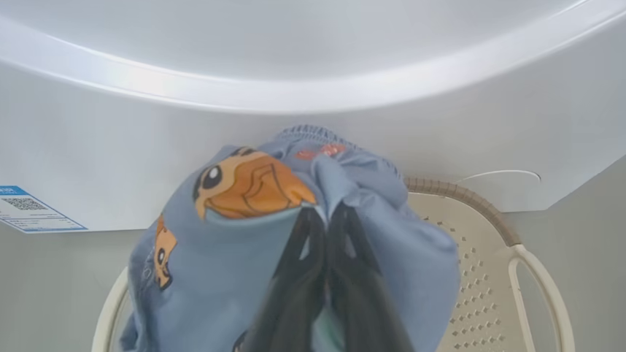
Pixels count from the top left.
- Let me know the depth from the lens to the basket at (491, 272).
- Depth: 27.1 centimeters.
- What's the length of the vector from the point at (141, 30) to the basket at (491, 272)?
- Estimated: 27.8 centimeters.
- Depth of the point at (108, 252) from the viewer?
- Somewhere near 36.6 centimeters.
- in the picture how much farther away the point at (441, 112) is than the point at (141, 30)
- Roughly 3.7 centimeters farther from the camera.
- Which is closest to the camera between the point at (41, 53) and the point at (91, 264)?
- The point at (41, 53) is the nearer one.
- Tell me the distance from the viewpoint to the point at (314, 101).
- It's 19.1 centimeters away.
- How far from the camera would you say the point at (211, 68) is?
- Roughly 18.1 centimeters from the viewpoint.
